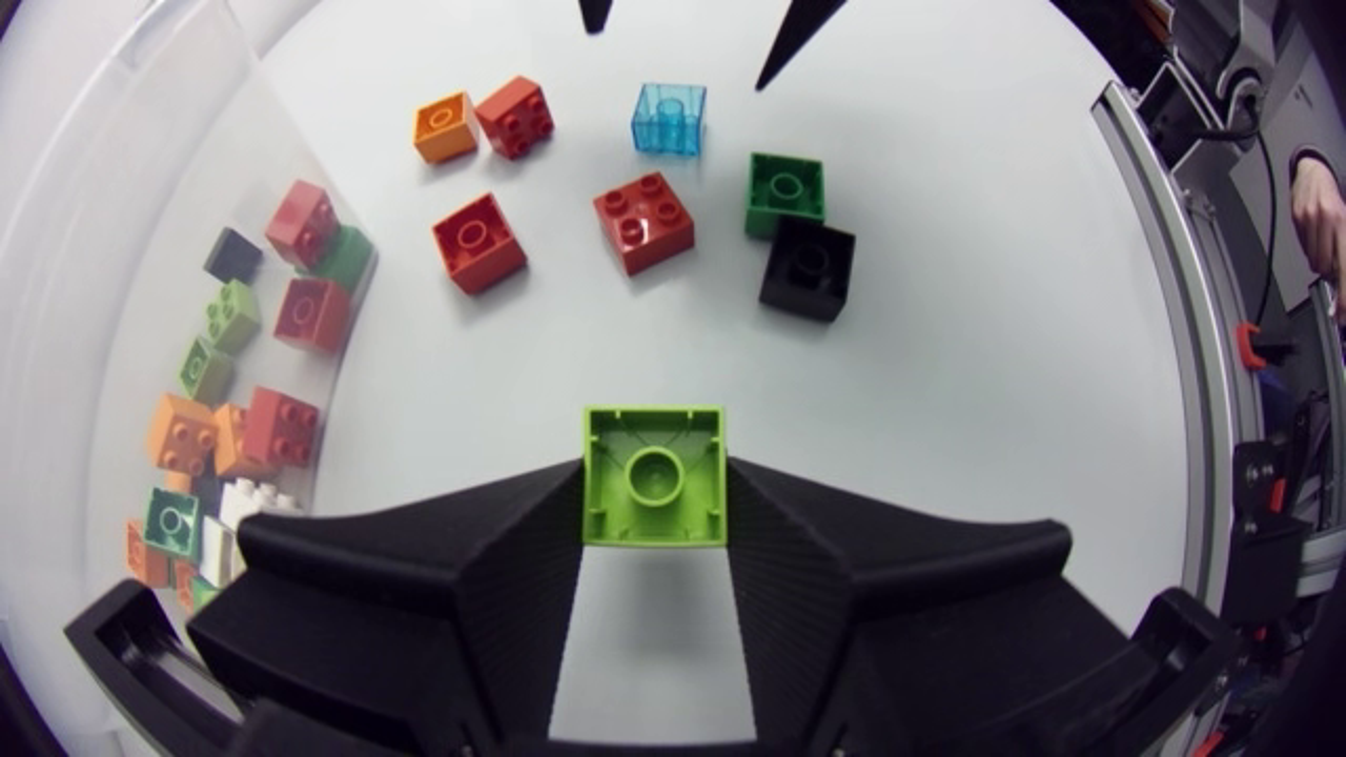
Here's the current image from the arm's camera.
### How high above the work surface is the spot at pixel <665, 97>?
1.9 centimetres

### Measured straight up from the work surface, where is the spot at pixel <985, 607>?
13.2 centimetres

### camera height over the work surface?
17.5 centimetres

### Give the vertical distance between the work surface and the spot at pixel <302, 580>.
13.8 centimetres

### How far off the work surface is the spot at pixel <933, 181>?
0.0 centimetres

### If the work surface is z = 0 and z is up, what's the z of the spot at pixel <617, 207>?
2.1 centimetres

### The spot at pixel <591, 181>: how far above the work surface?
0.0 centimetres

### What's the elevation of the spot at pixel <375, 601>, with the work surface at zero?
13.7 centimetres

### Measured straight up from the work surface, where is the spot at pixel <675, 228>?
1.8 centimetres

